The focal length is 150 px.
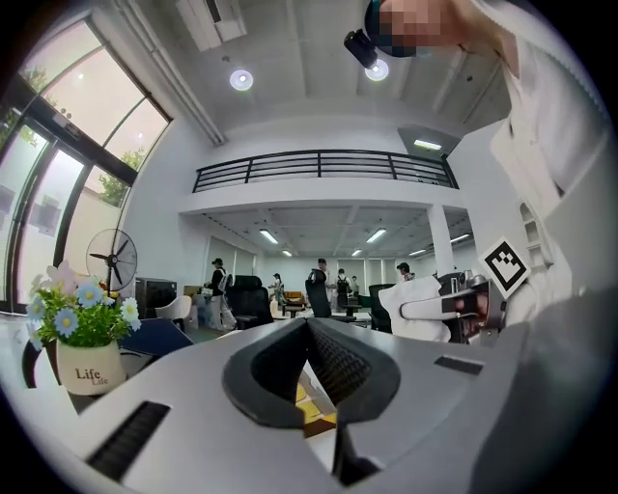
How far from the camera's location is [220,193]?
8.325ft

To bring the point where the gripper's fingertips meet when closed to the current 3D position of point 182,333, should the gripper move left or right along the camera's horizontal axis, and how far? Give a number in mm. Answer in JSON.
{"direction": "left", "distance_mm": 563}

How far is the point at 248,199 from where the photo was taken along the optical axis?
7.974 ft

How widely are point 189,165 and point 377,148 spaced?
4.416 meters

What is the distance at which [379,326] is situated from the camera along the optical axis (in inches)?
57.71

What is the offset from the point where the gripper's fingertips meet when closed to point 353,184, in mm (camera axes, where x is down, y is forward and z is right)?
(-1085, 2154, 792)

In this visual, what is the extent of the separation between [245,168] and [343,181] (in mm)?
2120

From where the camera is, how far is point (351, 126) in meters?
2.879

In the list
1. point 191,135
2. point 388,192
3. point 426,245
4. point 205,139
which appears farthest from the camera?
point 426,245

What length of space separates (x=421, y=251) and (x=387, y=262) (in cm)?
141.6

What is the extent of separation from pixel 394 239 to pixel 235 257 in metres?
5.592

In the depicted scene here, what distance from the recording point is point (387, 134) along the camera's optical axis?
9.189 feet

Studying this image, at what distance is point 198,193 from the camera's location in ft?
8.604

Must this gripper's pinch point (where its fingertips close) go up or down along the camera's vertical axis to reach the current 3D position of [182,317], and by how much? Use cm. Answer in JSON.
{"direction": "down", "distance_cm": 60.7}

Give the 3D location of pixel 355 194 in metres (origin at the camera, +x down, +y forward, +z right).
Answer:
(-0.847, 2.228, 0.810)

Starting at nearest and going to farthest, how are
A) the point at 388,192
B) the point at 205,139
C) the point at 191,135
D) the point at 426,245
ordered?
the point at 388,192, the point at 191,135, the point at 205,139, the point at 426,245

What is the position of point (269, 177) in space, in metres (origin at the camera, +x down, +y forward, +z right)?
(-1.406, 2.741, -0.731)

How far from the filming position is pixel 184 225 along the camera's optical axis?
276.2 cm

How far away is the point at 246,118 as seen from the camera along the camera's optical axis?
2.903m

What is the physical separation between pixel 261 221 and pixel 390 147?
3.681 meters

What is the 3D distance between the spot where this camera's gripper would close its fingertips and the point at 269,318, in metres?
1.579

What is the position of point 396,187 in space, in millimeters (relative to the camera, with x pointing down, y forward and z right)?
(-1013, 2176, 1556)

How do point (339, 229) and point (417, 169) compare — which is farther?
point (339, 229)

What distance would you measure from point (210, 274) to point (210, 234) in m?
1.112

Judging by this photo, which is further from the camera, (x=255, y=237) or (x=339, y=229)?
(x=255, y=237)

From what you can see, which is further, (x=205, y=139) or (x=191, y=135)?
(x=205, y=139)

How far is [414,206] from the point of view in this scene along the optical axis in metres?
2.229
